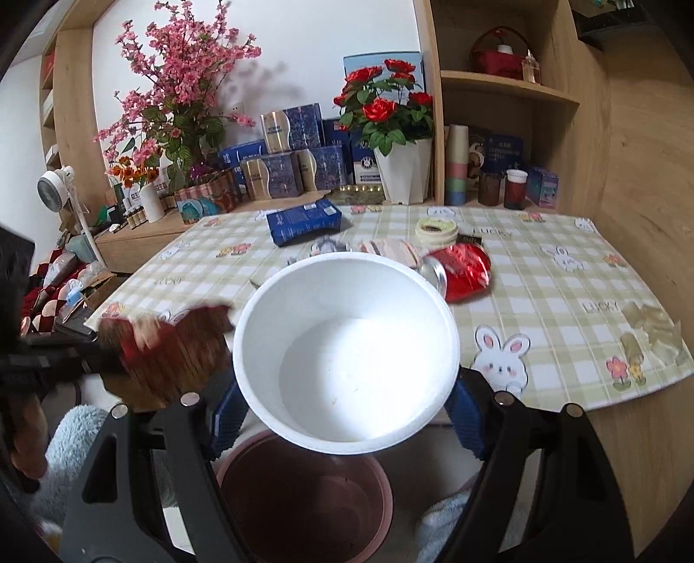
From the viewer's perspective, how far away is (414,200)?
28.75 inches

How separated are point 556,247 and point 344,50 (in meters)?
0.97

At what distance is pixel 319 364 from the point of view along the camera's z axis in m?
0.12

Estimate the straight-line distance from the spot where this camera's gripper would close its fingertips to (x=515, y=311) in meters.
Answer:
0.30

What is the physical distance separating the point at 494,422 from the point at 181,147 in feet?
4.36

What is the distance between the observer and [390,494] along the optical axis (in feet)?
0.84

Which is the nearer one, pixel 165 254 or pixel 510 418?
pixel 510 418

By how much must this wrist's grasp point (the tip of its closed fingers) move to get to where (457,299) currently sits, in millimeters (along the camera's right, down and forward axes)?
(152, -6, 223)

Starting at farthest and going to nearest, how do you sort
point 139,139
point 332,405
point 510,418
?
point 139,139 > point 332,405 > point 510,418

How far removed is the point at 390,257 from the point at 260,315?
331mm

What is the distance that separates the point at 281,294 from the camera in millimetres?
113

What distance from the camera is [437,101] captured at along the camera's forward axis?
520 mm

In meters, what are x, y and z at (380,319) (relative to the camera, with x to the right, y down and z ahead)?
(0.016, 0.020, 0.126)

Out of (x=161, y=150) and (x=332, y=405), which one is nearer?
(x=332, y=405)

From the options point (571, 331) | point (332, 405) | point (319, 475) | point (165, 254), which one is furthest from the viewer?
point (165, 254)

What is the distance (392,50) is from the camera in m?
0.71

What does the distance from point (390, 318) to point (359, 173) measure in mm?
913

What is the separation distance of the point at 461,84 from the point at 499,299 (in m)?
0.63

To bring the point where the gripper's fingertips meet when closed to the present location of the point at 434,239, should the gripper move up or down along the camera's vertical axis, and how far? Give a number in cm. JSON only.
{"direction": "up", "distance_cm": 10.8}

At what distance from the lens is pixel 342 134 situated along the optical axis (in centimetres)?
86.2

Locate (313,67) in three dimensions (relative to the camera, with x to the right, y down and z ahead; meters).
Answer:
(-0.135, -0.831, 0.806)

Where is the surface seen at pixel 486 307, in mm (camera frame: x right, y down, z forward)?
(191, 40, 331)

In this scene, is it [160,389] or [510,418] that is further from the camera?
[160,389]

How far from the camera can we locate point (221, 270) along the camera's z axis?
490mm

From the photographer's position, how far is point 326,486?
43.6 cm

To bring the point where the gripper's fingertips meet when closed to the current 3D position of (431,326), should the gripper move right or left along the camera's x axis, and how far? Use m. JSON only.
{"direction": "right", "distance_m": 0.033}

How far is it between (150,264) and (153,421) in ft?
2.28
